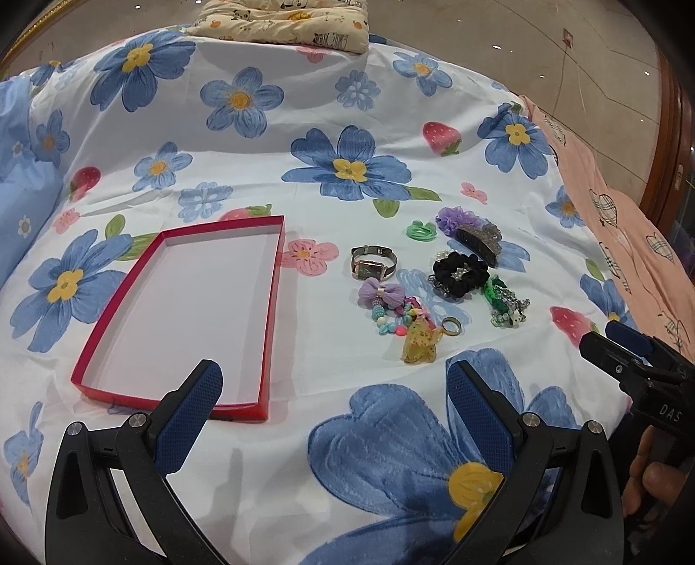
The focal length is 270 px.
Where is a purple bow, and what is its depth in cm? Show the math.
Position in the image: (372, 289)
Endpoints: (361, 286), (404, 298)
Span in pixels = sqrt((404 - 361)^2 + (298 - 286)^2) = 45 px
True span ≈ 4.8 cm
Depth = focal length * true span / span in pixels = 270 * 4.8 / 45 = 28.8 cm
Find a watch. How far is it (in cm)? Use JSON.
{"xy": [363, 269], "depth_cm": 32.3}
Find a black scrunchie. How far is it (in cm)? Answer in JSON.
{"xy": [476, 277], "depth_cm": 31.0}
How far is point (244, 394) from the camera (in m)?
0.198
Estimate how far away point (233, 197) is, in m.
0.453
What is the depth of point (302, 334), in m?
0.255
